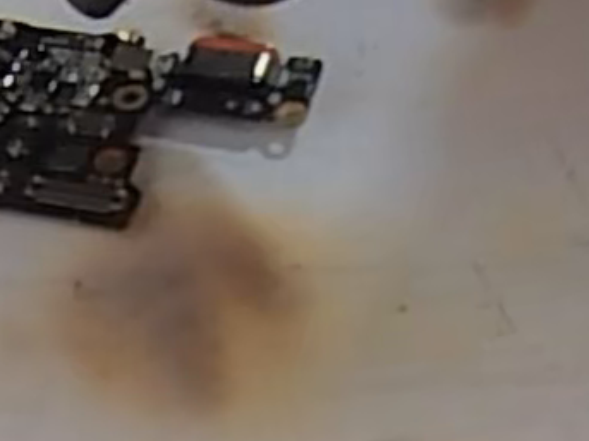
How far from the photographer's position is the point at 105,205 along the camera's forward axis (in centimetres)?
10.3

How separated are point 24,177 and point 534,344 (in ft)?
0.15

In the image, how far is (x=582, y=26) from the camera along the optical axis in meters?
0.12

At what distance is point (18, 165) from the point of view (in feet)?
0.35

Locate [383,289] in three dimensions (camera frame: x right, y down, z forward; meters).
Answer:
(0.007, 0.006, 0.098)

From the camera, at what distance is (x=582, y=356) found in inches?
3.63

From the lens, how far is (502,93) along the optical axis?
11.1 centimetres

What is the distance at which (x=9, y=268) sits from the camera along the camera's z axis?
4.01 inches

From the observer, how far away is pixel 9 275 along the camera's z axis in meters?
0.10

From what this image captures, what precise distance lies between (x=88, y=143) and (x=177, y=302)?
2.0 centimetres

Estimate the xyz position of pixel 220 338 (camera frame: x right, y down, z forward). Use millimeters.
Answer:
(-6, 9, 95)

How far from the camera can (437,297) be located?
97mm

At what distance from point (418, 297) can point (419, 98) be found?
24 mm

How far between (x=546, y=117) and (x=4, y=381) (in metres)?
0.05

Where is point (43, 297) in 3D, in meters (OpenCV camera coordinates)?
(-0.021, 0.007, 0.099)

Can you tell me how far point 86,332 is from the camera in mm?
96

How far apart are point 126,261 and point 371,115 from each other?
1.09 inches
